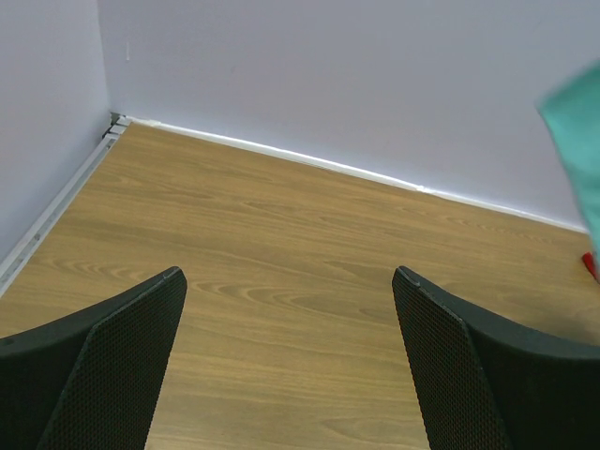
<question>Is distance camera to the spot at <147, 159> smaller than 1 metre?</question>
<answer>yep</answer>
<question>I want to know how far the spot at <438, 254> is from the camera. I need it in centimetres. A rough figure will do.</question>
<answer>about 62 centimetres</answer>
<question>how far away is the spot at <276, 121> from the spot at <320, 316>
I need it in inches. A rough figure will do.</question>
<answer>about 15 inches</answer>
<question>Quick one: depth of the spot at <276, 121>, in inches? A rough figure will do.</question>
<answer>about 27 inches</answer>
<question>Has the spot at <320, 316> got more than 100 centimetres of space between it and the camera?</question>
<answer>nope</answer>
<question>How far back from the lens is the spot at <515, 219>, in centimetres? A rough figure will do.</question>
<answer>about 76 centimetres</answer>
